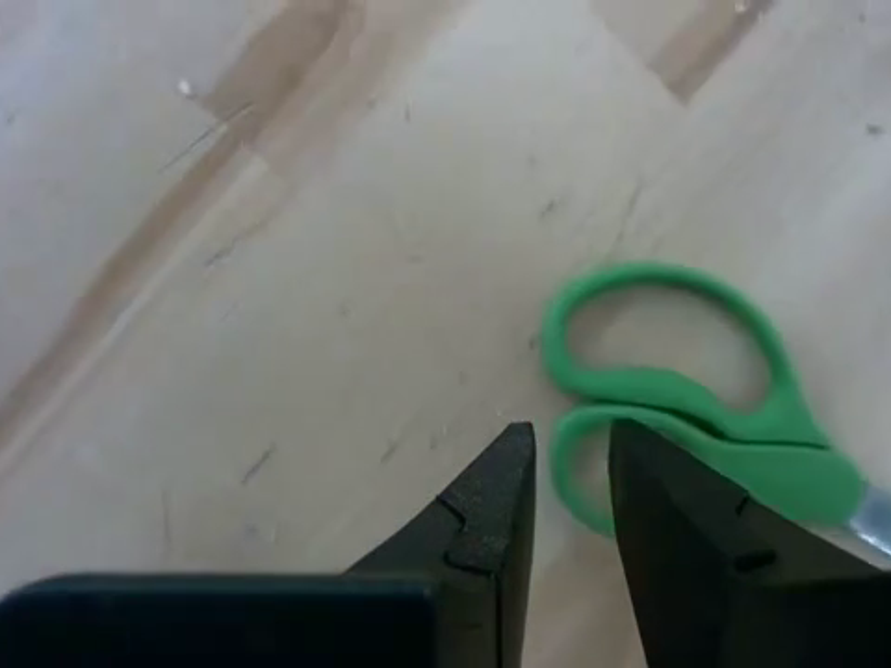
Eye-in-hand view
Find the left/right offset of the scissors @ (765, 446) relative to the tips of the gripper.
1.7 in right
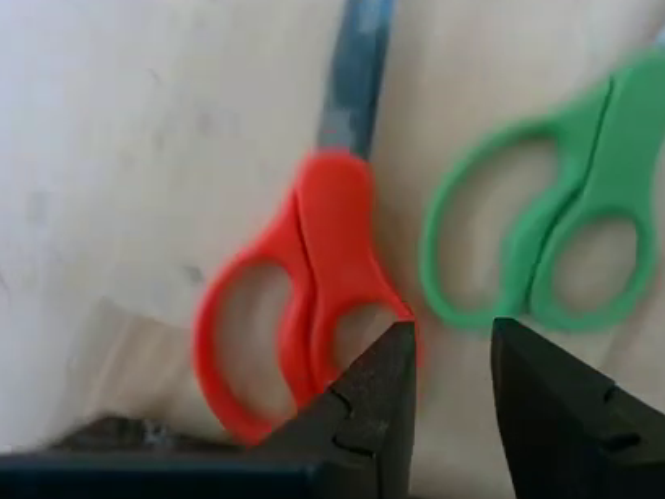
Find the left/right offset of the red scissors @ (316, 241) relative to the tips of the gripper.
1.2 in left
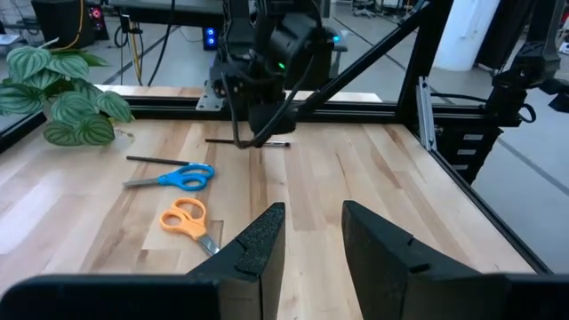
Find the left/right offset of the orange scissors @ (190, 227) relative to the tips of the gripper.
4.9 in left
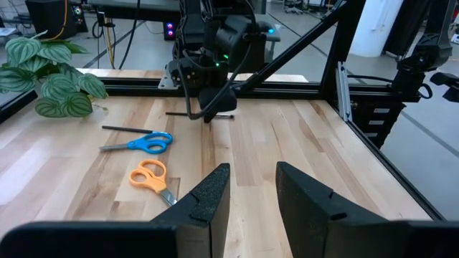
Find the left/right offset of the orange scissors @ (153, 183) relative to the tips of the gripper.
4.9 in left
